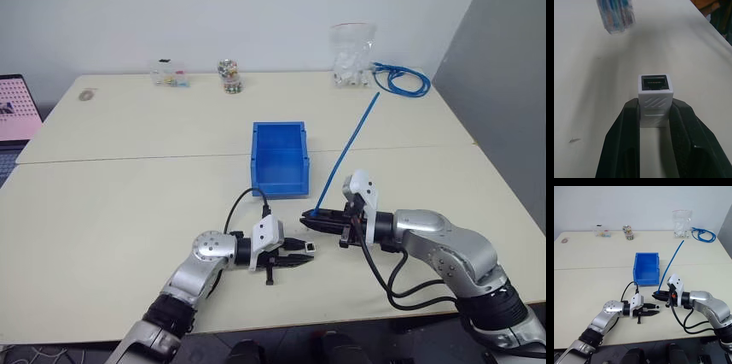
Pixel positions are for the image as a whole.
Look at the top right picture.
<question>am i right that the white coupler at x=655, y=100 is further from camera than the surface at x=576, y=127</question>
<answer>No.</answer>
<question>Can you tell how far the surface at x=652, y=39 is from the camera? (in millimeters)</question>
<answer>The camera is 201 millimeters from the surface at x=652, y=39.</answer>
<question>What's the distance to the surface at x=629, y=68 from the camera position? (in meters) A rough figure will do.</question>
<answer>I'd estimate 0.16 meters.</answer>
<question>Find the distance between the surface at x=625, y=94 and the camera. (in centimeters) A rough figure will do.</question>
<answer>Approximately 13 centimeters.</answer>
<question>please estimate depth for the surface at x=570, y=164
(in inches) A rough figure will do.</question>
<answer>It's about 4 inches away.</answer>
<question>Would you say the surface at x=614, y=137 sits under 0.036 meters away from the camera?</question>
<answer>No.</answer>
